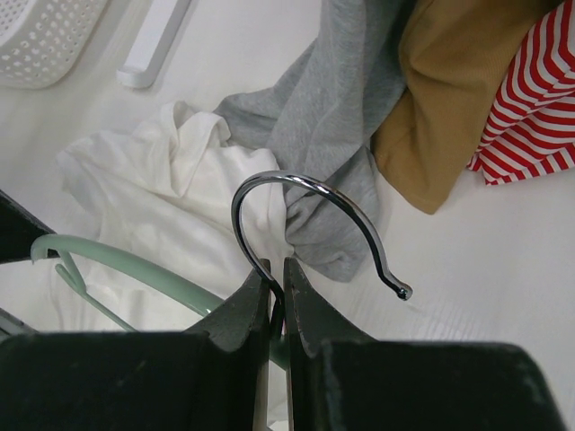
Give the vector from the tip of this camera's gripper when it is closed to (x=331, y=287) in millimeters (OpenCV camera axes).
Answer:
(42, 40, 158)

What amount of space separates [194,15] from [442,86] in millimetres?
311

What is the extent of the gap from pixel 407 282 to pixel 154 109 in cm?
31.7

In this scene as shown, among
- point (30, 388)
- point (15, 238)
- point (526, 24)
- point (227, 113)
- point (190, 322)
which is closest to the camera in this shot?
point (30, 388)

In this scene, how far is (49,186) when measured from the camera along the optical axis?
1.285 feet

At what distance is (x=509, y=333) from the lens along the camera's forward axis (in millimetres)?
272

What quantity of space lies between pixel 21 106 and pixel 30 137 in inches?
1.96

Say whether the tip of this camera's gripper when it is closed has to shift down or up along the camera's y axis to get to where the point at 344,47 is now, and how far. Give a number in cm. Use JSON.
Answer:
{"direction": "up", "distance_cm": 11.1}

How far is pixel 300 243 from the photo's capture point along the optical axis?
0.300 metres

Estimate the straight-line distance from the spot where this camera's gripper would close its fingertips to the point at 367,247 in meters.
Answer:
0.163

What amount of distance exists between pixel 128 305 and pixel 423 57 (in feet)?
1.071

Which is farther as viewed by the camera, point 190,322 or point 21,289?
point 21,289

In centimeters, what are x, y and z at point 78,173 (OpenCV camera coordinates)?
(-20.2, -4.3, 33.7)

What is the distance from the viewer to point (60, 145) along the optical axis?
402 millimetres

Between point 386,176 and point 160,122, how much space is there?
0.227 m

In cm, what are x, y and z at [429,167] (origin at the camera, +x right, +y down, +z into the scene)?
(11.2, -4.0, 27.8)

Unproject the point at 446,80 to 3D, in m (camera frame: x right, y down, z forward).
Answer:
(0.107, -0.093, 0.235)

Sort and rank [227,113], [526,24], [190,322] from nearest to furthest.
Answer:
[526,24], [190,322], [227,113]

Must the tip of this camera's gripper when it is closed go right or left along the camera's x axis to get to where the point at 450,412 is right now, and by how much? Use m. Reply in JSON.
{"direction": "right", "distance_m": 0.018}

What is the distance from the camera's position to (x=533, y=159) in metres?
0.256

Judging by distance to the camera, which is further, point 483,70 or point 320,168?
point 320,168

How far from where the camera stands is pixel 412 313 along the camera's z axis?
0.949 ft

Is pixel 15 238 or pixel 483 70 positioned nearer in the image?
pixel 483 70

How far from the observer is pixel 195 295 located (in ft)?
0.508

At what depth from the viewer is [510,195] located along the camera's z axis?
11.67 inches

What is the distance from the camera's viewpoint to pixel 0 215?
0.849 ft

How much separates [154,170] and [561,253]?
359mm
